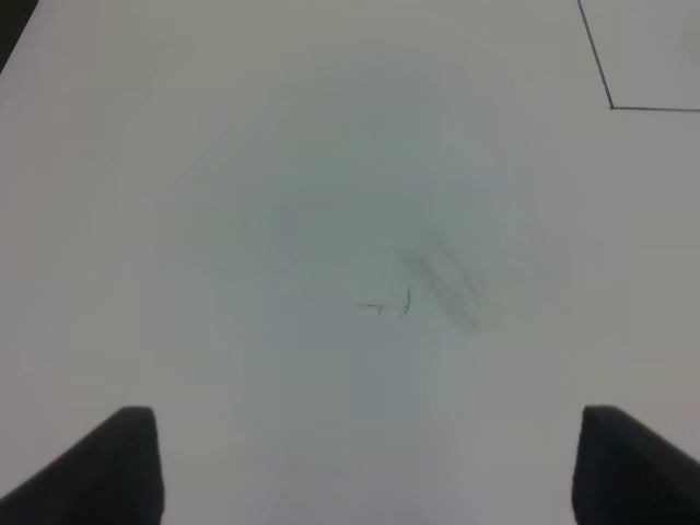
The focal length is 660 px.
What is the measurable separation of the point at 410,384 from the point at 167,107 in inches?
10.47

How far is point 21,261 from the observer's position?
403mm

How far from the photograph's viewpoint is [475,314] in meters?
0.389

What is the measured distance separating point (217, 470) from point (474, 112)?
0.300 meters

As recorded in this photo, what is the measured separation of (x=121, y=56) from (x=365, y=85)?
0.185 metres

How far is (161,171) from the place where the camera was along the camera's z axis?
1.461 feet

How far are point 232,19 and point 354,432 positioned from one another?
1.148 feet

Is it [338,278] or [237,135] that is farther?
[237,135]

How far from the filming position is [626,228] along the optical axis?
1.390 ft

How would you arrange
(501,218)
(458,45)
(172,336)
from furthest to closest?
(458,45)
(501,218)
(172,336)

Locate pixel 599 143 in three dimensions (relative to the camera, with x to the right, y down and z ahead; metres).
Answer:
(0.174, -0.080, 0.464)

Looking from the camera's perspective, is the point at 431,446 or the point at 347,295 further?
the point at 347,295

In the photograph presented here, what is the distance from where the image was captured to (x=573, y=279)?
0.402 meters

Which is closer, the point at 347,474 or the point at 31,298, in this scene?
the point at 347,474

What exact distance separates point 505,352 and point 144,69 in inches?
13.07

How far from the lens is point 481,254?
41.2cm

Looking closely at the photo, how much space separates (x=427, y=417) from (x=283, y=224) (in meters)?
0.151

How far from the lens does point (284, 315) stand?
387 mm

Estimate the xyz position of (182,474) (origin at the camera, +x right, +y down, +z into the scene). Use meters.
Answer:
(-0.084, 0.108, 0.337)

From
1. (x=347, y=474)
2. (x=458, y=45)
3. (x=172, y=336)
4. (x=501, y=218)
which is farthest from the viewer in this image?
(x=458, y=45)

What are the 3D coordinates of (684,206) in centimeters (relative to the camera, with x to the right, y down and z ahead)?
(21.7, -3.4, 43.4)

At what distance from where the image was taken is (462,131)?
46.9 centimetres

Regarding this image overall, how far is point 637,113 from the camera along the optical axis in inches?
18.91
